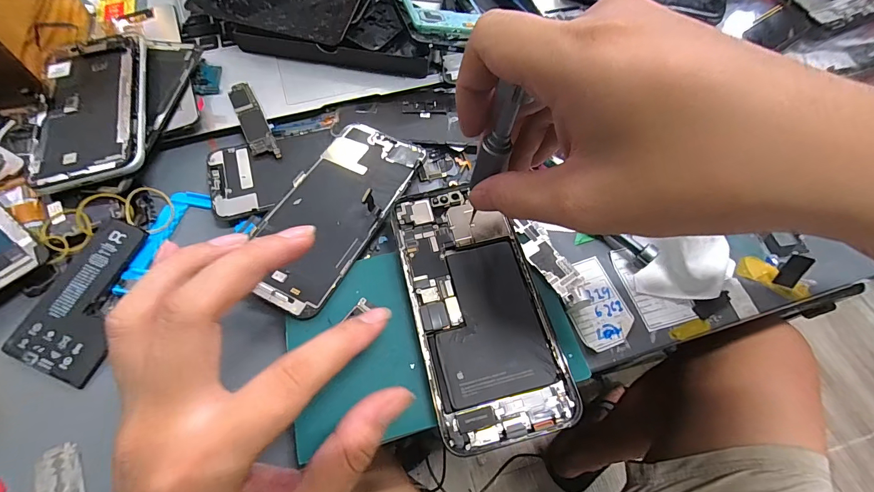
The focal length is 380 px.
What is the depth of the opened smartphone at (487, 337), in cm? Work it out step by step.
Edge pixels: (452, 190), (517, 442)
Physical span parallel to the image plane ≈ 15.8 cm
Span in the image = √((517 − 452)² + (442 − 190)²) = 260 px
Distance = focal length × physical span / span in the image = 380 × 15.8 / 260 = 23.1 cm
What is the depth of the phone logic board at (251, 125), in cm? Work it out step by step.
Edge pixels: (242, 82), (275, 158)
Physical span parallel to the image plane ≈ 6.7 cm
Span in the image = √((275 − 242)² + (158 − 82)²) = 83 px
Distance = focal length × physical span / span in the image = 380 × 6.7 / 83 = 30.7 cm
